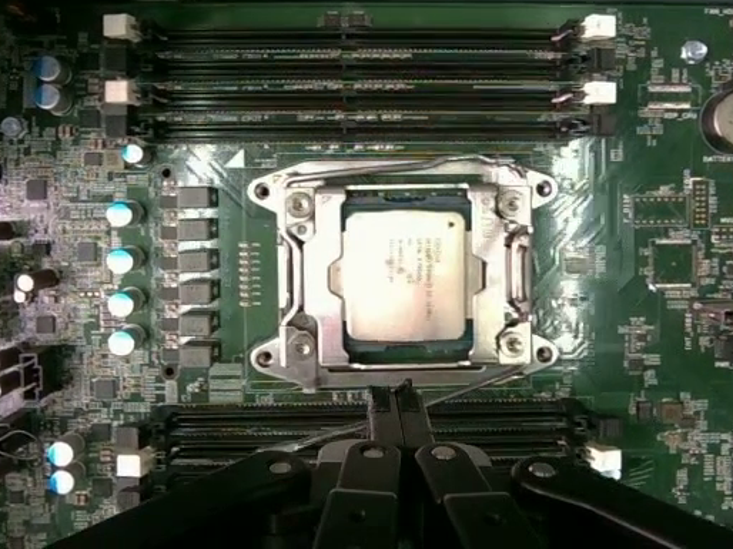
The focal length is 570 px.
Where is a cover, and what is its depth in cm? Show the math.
Position in the image: (313, 280)
Edges: (279, 277), (529, 270)
Size in the image = √((529 − 279)² + (277 − 270)²) = 250 px
True size ≈ 8.2 cm
Depth = focal length × true size / size in the image = 570 × 8.2 / 250 = 18.7 cm
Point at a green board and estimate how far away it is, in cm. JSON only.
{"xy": [651, 291], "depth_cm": 19.2}
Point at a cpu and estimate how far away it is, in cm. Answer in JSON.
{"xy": [404, 280], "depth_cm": 18.2}
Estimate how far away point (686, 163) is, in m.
0.19
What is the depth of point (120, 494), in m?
0.18
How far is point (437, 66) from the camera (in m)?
0.19
